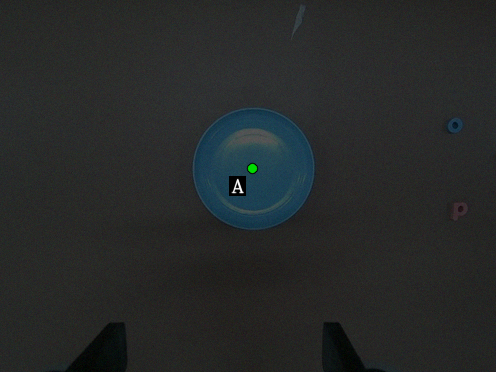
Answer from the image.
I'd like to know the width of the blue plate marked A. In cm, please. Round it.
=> roughly 20 centimeters
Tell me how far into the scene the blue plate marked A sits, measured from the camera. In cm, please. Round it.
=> roughly 56 centimeters
